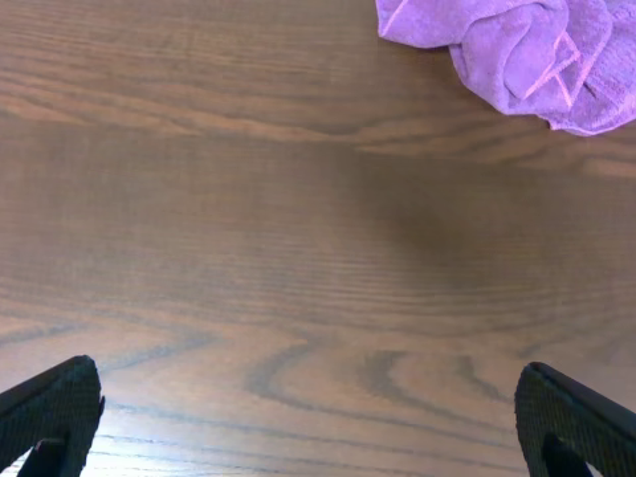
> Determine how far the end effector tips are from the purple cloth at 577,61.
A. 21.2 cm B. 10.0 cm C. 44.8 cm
C
